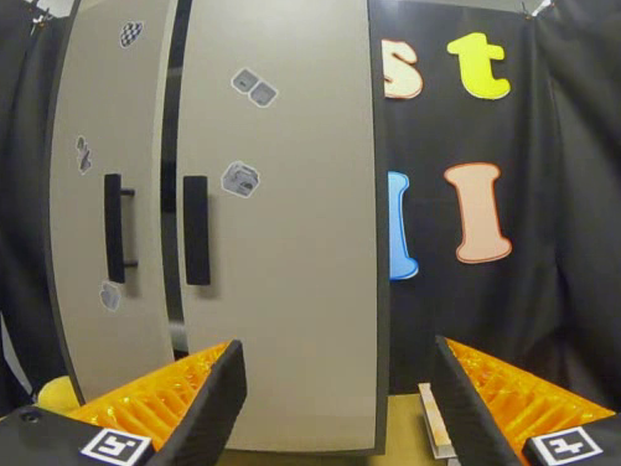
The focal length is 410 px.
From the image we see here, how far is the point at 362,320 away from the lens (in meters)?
0.484

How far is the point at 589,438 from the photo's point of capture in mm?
66

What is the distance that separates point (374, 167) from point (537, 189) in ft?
2.645

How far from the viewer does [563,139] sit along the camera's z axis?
982 mm

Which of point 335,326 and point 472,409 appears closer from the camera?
point 472,409

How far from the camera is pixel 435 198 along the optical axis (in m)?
1.000

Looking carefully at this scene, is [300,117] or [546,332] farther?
[546,332]

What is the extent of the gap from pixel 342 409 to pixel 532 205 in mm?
877

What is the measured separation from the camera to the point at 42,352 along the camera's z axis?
1.125 metres

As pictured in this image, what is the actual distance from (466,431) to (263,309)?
1.295 feet

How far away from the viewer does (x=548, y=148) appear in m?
1.021

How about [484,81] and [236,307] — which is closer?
[236,307]

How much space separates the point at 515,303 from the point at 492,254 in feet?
0.612

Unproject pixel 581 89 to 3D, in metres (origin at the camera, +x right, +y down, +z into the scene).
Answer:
(0.774, -0.435, 0.860)

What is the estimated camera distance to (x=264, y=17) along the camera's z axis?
0.465 meters

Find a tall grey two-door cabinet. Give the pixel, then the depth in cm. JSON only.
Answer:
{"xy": [237, 193], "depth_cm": 47.4}

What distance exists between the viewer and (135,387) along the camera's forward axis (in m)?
0.116

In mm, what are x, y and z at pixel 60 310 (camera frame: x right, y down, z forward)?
(-417, 162, 557)
